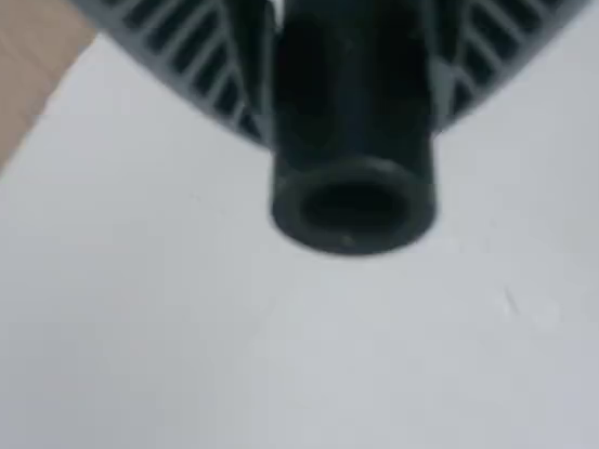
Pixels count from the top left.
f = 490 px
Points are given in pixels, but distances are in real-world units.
How far is it from pixel (268, 379) over to pixel (151, 330)? Reply in plain English.
Answer:
It's about 7.2 centimetres.
How far is it from pixel (28, 259) over to pixel (428, 437)? Reply in plain English.
Answer:
It's about 25.3 centimetres.
How far is it from pixel (471, 420) over to pixel (546, 175)? Reply in plain English.
Answer:
It's about 16.1 centimetres.
please estimate depth for pixel (151, 330)
Reply in plain English.
Answer:
I'd say 26.7 centimetres.
Of pixel (28, 259) and pixel (546, 175), which one is farther from the camera? Reply in plain English.
Answer:
Pixel (546, 175) sits farther back.
How far into the scene is pixel (471, 420), counting from the camera? Reply in plain English.
Answer:
The depth is 31.6 centimetres.
What's the distance from my viewpoint to pixel (268, 379)? Reply in plain English.
Answer:
The camera is 28.4 centimetres from pixel (268, 379).
How far into the scene is pixel (428, 437), counting from the camera? Reply in plain English.
Answer:
Around 31.1 centimetres.
